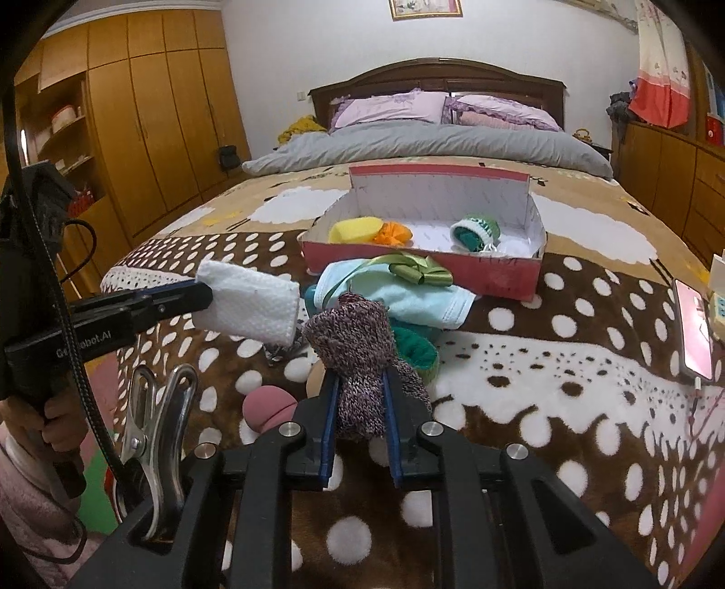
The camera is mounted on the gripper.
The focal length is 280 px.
How far off is the spot at 272,191 from whoever took this picture in inches? Digits only.
32.5
How far off is the spot at 292,147 from whoever took this picture in inches? Digits only.
50.9
How far off is the spot at 229,341 from whoever took this picture in inches? Digits only.
10.8
How far off is the spot at 396,101 from whoever took this picture in inches? Digits only.
53.6
